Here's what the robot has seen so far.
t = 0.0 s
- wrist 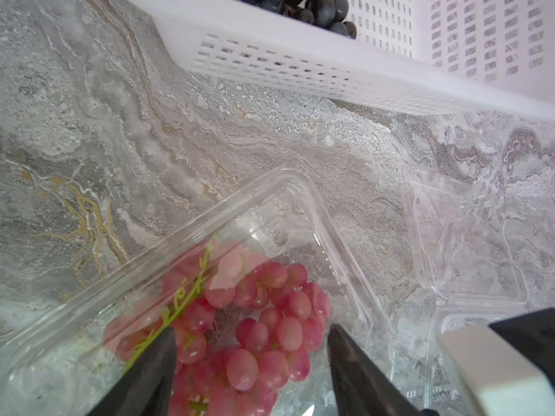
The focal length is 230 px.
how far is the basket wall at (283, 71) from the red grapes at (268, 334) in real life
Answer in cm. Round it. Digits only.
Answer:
16
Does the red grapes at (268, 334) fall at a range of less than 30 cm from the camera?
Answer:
Yes.
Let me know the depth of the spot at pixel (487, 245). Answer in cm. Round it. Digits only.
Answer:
36
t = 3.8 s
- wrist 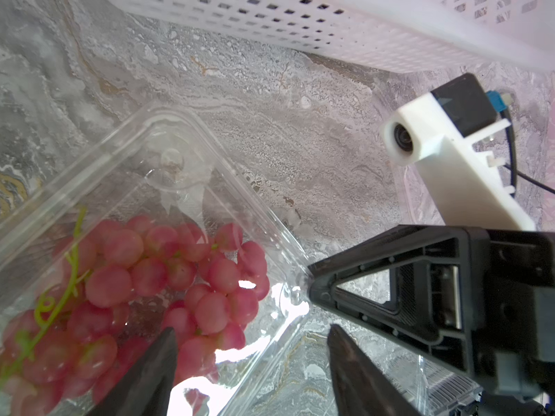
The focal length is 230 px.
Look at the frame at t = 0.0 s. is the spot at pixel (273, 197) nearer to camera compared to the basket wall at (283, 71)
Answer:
No.
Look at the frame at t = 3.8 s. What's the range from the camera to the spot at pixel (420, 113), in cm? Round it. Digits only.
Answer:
14
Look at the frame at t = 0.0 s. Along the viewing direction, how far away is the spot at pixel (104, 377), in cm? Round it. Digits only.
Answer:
15
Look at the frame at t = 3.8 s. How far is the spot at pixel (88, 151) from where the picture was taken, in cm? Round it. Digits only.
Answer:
13
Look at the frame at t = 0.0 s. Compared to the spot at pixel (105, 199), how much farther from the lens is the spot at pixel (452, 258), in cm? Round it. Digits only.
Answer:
18
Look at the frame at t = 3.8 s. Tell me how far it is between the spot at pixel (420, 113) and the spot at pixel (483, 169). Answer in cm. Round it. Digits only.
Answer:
4
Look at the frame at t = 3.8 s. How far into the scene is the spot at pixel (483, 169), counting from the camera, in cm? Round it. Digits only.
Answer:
14
